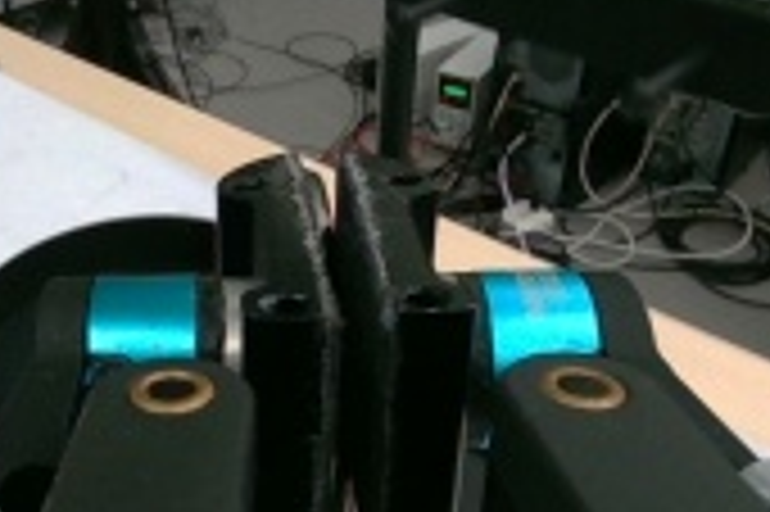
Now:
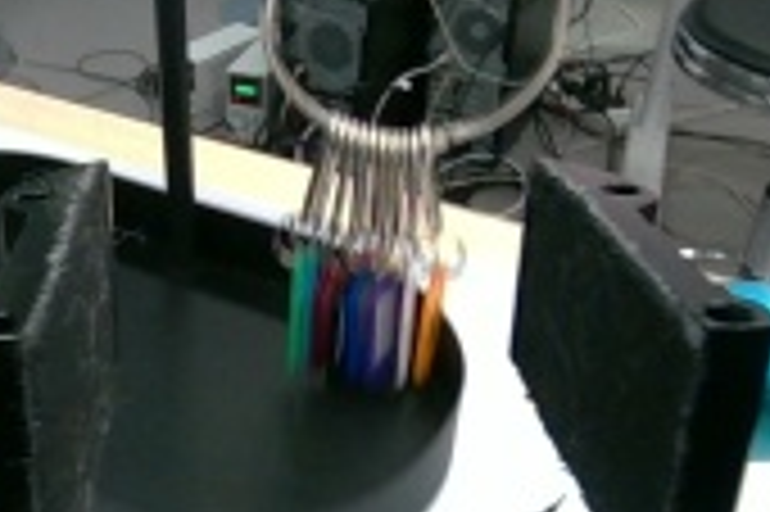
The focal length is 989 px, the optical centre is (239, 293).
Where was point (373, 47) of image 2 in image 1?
[596, 67]
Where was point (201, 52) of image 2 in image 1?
[413, 48]
